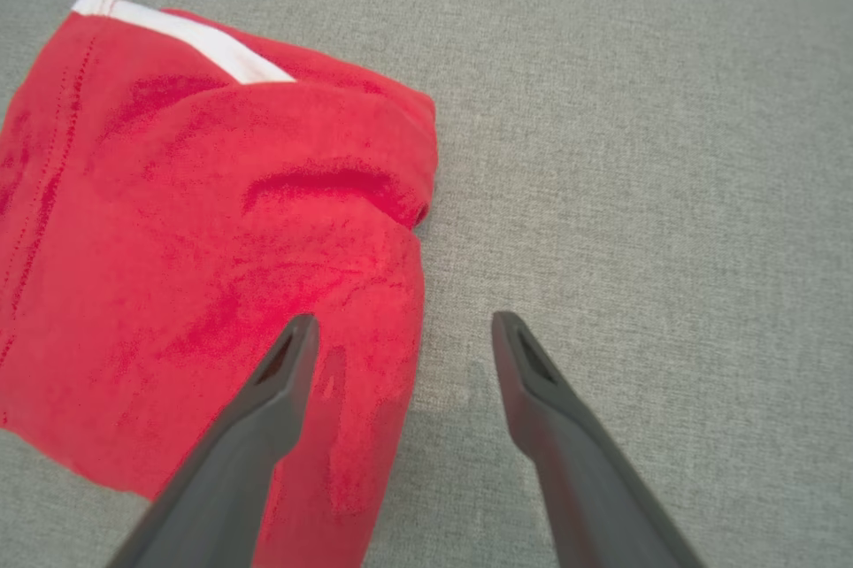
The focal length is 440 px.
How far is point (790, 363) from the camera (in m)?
0.169
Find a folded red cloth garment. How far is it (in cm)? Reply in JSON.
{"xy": [192, 238], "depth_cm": 14.0}
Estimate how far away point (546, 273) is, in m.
0.178
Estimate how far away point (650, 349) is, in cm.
17.1
